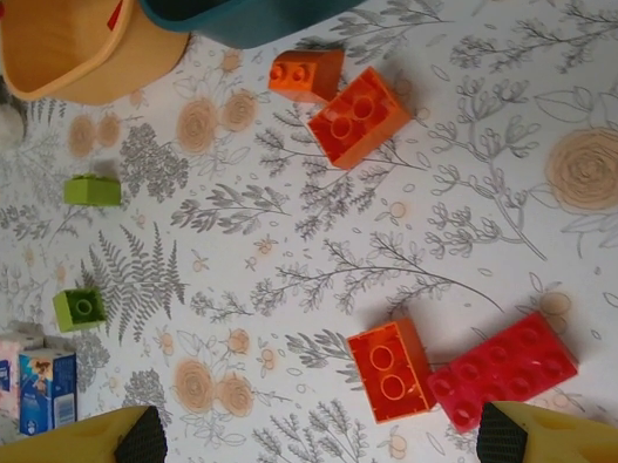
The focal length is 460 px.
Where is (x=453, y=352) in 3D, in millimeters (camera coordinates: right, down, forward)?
(77, 65, 240)

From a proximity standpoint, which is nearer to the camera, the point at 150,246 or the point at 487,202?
the point at 487,202

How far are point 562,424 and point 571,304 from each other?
0.520 feet

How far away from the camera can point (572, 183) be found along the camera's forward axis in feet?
0.70

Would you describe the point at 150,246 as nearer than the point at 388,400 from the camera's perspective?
No

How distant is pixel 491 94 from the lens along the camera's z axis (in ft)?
0.77

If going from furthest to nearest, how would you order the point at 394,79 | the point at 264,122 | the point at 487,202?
the point at 264,122
the point at 394,79
the point at 487,202

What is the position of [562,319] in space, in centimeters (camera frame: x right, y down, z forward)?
(12.1, 4.2, 21.4)

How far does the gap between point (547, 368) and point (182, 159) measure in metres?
0.28

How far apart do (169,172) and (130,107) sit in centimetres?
7.6

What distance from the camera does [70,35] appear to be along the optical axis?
0.42m

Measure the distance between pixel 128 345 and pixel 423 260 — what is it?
262 millimetres

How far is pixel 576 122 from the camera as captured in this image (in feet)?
0.71

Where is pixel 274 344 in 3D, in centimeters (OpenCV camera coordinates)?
(-2.3, 7.5, 30.2)

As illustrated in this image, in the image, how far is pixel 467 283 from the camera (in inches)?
9.38

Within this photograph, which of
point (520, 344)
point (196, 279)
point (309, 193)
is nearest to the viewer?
point (520, 344)

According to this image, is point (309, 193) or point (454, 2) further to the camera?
point (309, 193)

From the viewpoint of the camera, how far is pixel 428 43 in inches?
10.03

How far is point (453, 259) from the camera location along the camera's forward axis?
0.24 metres

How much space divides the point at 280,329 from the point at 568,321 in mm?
168

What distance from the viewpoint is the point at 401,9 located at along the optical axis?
0.26 metres

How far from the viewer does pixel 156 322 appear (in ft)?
1.19

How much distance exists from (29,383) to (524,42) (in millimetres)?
463
